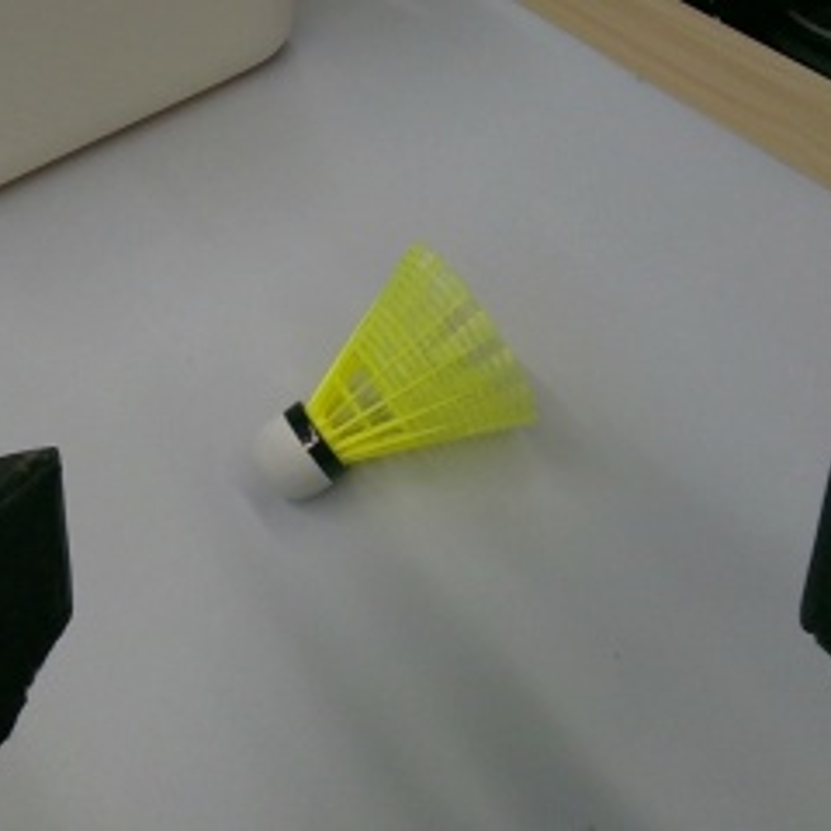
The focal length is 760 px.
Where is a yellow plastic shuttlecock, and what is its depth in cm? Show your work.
Location: (424, 386)
Endpoints: (268, 470), (490, 322)
Size in pixels = sqrt((490 - 268)^2 + (470 - 322)^2) = 267 px
Actual size ≈ 7.7 cm
Distance = focal length * actual size / size in pixels = 760 * 7.7 / 267 = 21.9 cm
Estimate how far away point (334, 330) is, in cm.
27.2
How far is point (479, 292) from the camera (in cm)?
28.0
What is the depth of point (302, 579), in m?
0.223
